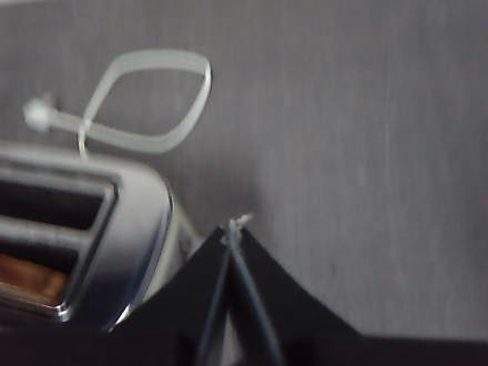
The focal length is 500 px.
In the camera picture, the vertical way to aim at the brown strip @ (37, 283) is down.
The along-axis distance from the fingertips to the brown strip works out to 19.3 cm.
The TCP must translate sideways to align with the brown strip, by 14.9 cm left.
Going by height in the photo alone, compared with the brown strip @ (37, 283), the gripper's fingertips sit higher.
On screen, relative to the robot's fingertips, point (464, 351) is lower.
